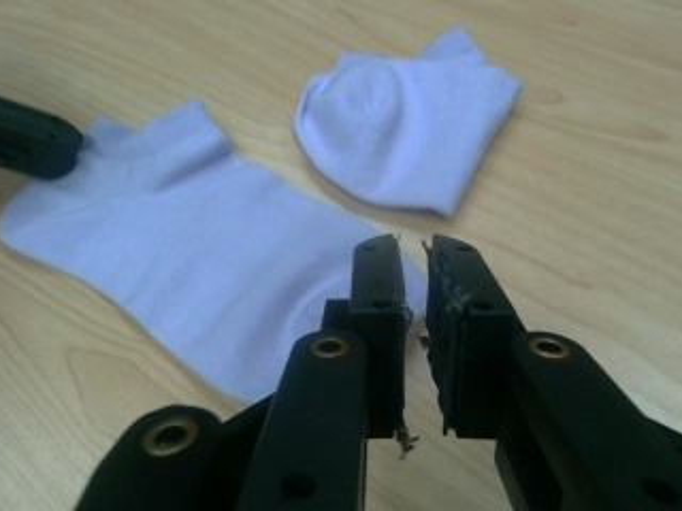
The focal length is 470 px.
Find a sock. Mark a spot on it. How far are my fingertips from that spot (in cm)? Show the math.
Where the fingertips would meet: pixel (402, 282), depth ≈ 11.2 cm
Sock: pixel (169, 222), depth ≈ 19.1 cm
Forward = object depth - fingertip depth = 19.1 - 11.2 = 7.9 cm
Right of the fingertips ≈ -9.0 cm
Down from the fingertips ≈ -2.0 cm
Total distance = √(forward² + right² + down²) = √(7.9² + (-9.0)² + (-2.0)²) = 12.1 cm
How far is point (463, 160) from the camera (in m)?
0.195
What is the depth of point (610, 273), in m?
0.179
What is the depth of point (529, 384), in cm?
6.0
